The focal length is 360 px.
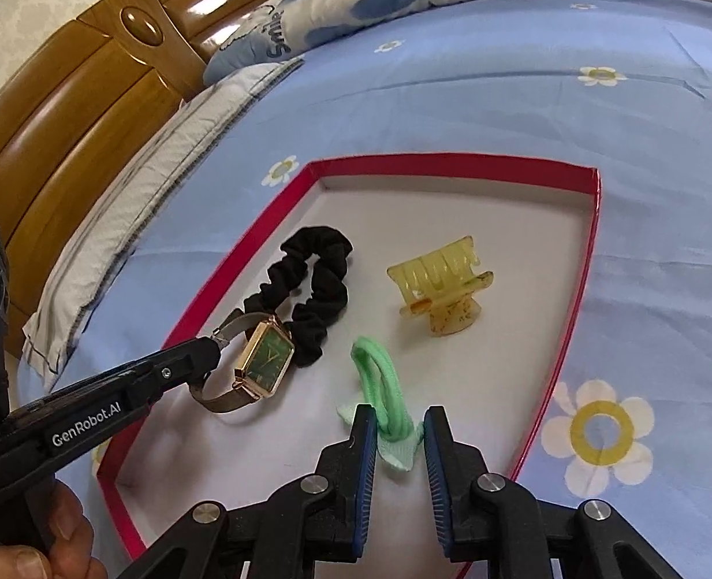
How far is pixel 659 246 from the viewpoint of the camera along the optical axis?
0.407 ft

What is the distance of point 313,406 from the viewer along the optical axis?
163mm

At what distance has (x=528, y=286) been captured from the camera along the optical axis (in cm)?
14.8

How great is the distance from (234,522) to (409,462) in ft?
0.26

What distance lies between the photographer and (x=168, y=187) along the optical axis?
0.50 meters

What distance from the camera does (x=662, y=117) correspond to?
0.527 ft

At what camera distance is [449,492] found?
0.07m

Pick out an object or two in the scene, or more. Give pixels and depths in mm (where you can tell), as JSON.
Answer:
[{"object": "shallow red-rimmed tray", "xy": [443, 160], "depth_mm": 200}, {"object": "black scrunchie", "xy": [323, 279], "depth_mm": 187}, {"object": "gold watch", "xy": [265, 361], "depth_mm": 157}, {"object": "green hair tie", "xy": [377, 378]}, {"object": "pillow", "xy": [154, 170], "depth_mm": 497}]

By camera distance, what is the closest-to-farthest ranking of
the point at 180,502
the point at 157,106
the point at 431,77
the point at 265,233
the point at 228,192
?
the point at 180,502
the point at 265,233
the point at 431,77
the point at 228,192
the point at 157,106

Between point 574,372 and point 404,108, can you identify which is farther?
point 404,108

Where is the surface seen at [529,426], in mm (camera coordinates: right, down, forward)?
(63, 50, 112)

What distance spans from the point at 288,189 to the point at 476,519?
0.808ft

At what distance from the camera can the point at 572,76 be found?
228 mm

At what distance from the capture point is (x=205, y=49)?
83.3 cm

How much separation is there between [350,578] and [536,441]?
0.09 metres

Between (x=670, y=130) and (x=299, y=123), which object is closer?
(x=670, y=130)

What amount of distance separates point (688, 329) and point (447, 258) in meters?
0.11

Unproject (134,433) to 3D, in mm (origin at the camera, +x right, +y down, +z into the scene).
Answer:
(-152, 90, 191)
